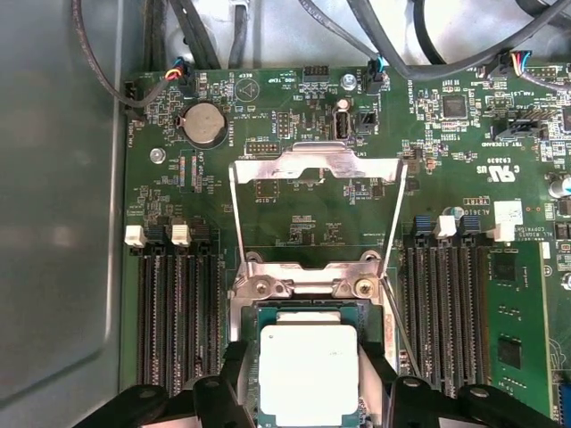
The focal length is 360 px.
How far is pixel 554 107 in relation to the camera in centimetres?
17.1

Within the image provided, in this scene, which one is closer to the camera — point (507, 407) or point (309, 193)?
point (507, 407)

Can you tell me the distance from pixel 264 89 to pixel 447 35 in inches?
4.15

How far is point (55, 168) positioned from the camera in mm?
127

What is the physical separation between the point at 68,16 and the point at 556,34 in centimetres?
23.3

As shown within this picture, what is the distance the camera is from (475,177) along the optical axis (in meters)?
0.169

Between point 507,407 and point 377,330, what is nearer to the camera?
point 507,407

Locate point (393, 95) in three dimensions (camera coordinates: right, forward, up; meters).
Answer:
(0.054, 0.174, 0.060)

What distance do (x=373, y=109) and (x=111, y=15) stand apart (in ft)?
0.435

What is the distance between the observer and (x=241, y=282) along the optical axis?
16.3 cm

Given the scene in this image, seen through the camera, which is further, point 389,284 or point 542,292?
point 389,284

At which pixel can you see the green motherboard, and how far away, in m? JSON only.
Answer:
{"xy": [293, 232], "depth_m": 0.168}

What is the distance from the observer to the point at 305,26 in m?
0.194

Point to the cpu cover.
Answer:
[316,166]

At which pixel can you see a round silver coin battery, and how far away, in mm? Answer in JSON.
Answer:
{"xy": [203, 122], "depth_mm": 168}

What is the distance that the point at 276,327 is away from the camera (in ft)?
0.522

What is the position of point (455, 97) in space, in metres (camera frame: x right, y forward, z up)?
(0.085, 0.173, 0.059)

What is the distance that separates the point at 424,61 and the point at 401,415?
0.172 meters

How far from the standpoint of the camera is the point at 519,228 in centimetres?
16.6

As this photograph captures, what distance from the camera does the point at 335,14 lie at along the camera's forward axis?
19.3 cm
